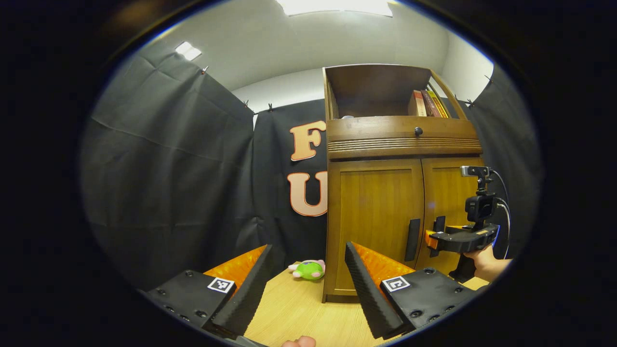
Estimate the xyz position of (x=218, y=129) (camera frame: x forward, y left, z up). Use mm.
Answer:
(798, 548, 326)

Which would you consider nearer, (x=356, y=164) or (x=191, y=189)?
(x=356, y=164)

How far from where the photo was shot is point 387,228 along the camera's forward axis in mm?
376

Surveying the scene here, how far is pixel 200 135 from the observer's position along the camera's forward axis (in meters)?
0.659

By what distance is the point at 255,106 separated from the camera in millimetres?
1393

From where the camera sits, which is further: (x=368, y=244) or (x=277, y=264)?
(x=277, y=264)

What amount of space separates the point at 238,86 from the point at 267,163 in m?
2.233

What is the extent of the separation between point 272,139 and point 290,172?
1.202ft

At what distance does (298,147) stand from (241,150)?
0.416 metres

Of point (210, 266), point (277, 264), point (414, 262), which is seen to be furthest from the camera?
point (277, 264)

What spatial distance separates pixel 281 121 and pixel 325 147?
0.503 meters

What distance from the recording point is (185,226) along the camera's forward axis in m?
0.504

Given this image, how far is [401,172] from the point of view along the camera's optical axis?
390mm

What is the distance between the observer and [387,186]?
401mm

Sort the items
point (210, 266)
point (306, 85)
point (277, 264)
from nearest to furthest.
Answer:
point (210, 266) → point (277, 264) → point (306, 85)

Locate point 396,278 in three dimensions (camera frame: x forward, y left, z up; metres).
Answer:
(0.065, -0.058, -0.075)

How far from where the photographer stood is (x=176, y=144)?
19.72 inches

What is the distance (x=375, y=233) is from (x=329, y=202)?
175 millimetres

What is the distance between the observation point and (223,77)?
6.064 ft

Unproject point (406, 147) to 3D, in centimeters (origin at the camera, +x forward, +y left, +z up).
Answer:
(38.1, -29.3, 9.6)

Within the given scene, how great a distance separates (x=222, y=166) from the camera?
82.9 centimetres

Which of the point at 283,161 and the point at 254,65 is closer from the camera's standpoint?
the point at 283,161

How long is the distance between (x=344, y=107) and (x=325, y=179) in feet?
1.783
